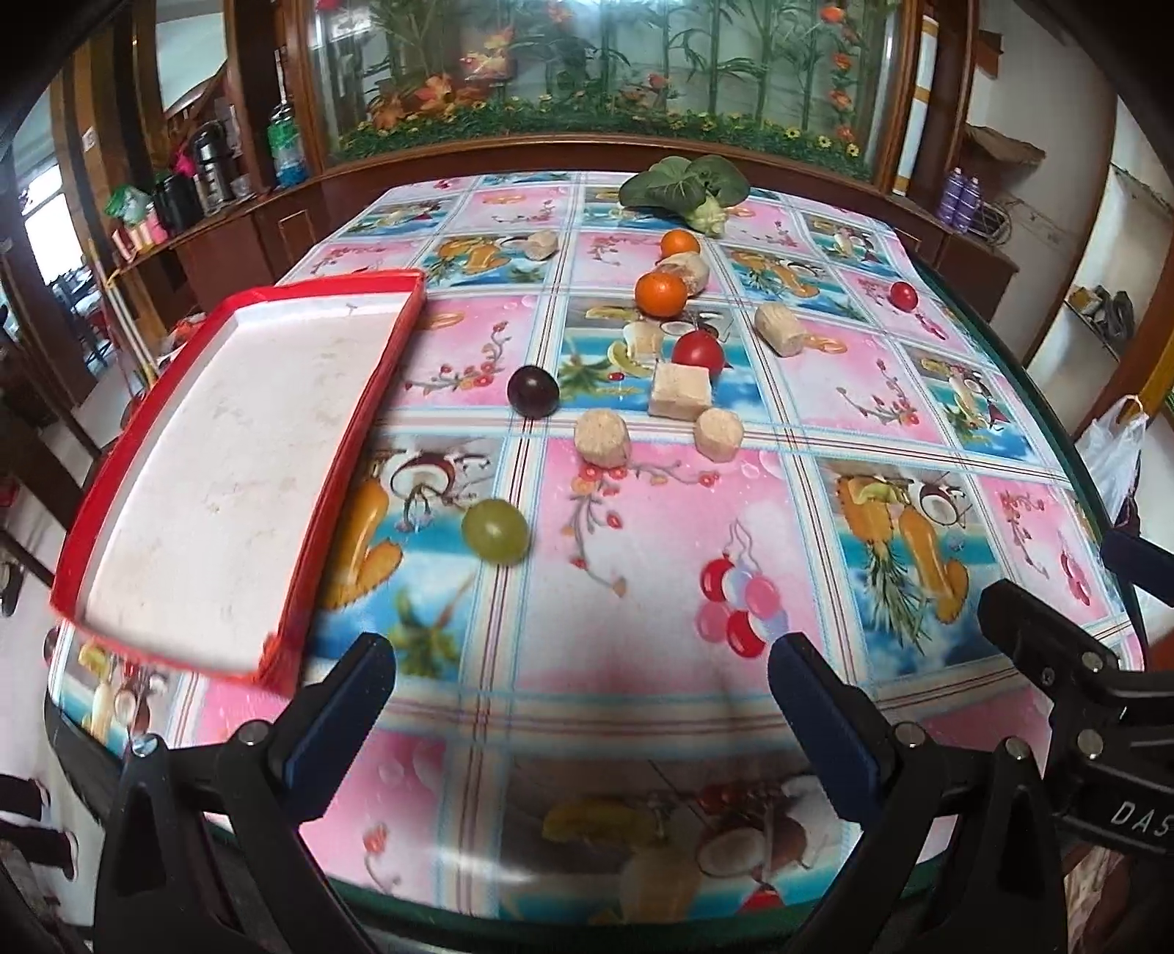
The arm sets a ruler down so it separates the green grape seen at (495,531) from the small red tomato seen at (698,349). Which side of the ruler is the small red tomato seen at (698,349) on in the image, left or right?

right

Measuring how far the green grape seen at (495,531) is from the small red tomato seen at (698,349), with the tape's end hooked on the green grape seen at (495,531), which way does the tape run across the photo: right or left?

right

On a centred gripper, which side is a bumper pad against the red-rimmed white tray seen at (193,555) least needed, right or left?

right

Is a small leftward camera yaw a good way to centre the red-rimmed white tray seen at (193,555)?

yes

